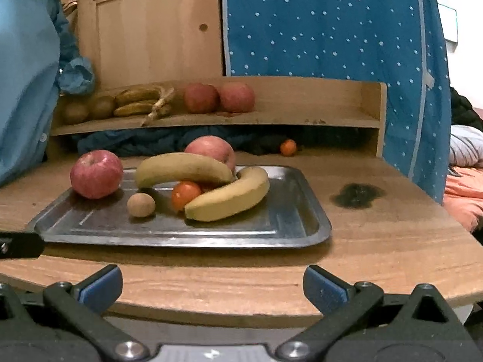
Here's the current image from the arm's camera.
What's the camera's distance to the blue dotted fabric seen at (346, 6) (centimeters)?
41.8 cm
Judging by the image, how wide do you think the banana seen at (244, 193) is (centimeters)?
2.9 cm
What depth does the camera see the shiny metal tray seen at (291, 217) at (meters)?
0.270 m
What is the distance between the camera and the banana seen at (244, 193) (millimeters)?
273 mm
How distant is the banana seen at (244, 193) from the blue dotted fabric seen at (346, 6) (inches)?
18.4 in
